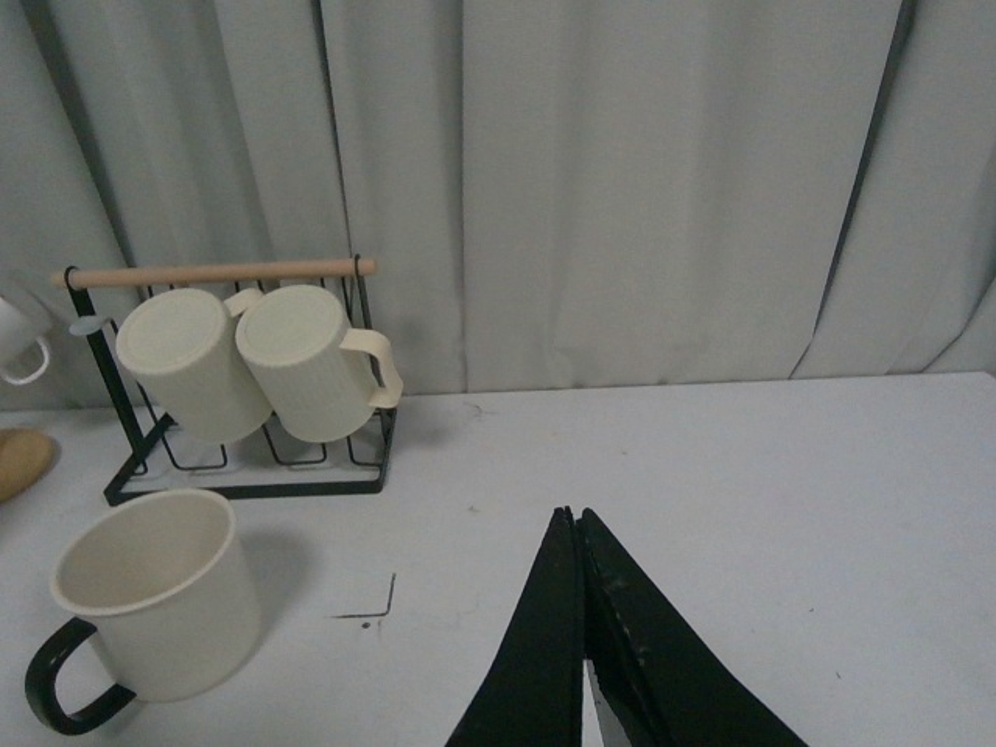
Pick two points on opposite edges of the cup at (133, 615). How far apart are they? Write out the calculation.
True span ~ 10.8 cm
Edge pixels: (101, 520), (162, 700)
Span in the image = sqrt((162 - 101)**2 + (700 - 520)**2) = 190 px
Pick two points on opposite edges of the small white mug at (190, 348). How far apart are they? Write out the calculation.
True span ~ 11.1 cm
Edge pixels: (185, 290), (199, 437)
Span in the image = sqrt((199 - 185)**2 + (437 - 290)**2) = 148 px
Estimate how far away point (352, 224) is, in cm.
50.9
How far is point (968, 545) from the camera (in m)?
0.445
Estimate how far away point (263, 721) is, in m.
0.344
